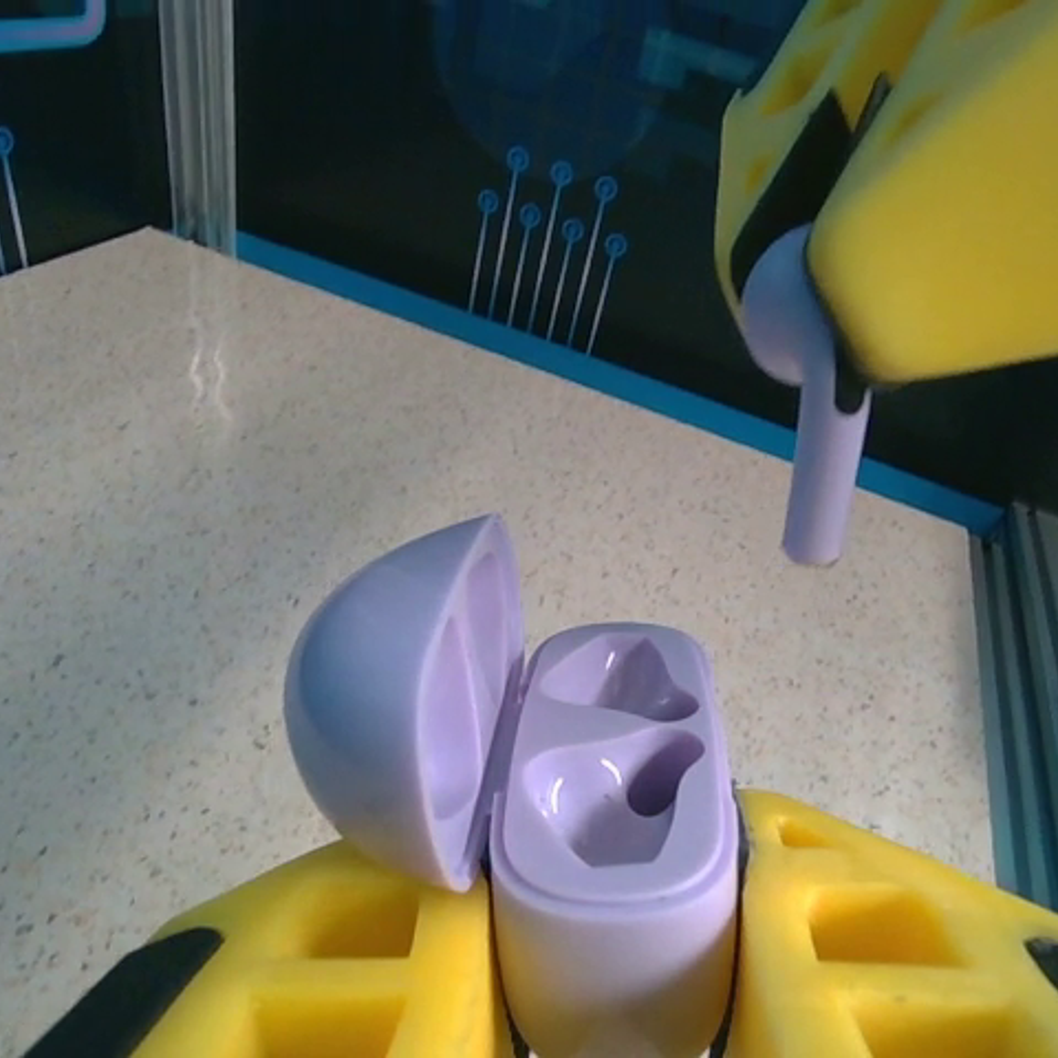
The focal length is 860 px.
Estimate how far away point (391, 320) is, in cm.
68.1
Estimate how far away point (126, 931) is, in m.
0.288
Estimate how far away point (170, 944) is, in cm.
6.0
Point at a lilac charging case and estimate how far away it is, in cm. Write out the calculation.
Pixel: (576, 761)
Edge pixels: (367, 568), (730, 974)
Apparent span = sqrt((730 - 367)^2 + (974 - 568)^2) = 545 px
Physical span: about 4.5 cm
Distance from the camera = focal length * physical span / apparent span = 860 * 4.5 / 545 = 7.1 cm
